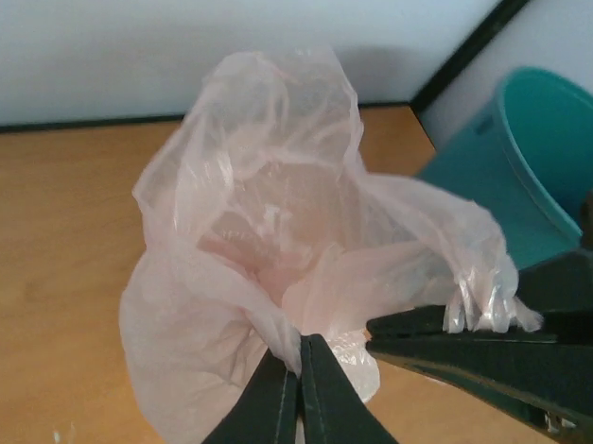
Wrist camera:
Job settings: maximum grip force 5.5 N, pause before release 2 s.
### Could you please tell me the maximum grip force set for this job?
The maximum grip force is 5.5 N.

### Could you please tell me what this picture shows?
It shows a thin, pale pinkish-white plastic bag held up by dark gripper fingers above a brown wooden surface, with a teal container at the right.

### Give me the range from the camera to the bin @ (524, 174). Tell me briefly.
The bin @ (524, 174) has a depth from the camera of 31.5 cm.

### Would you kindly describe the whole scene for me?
A crumpled, translucent pale bag hangs in front of the camera, with dark gripper parts at the bottom and right. Behind it is a brown wooden surface that meets a light-coloured wall along a dark edge. A teal container with an open top stands on the right.

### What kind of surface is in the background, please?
It is a brown, wood-coloured surface.

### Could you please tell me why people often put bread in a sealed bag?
A sealed bag helps keep bread from drying out.

